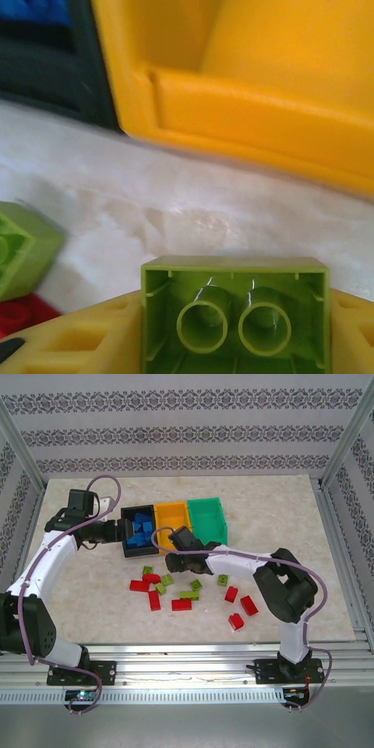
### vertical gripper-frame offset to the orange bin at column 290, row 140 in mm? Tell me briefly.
I'd say 45 mm up.

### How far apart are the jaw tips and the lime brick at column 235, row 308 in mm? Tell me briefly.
About 9 mm from the lime brick at column 235, row 308.

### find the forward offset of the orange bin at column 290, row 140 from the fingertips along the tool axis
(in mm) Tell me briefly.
Estimated 24 mm.

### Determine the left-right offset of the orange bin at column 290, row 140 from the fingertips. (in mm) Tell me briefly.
Should be 19 mm to the right.

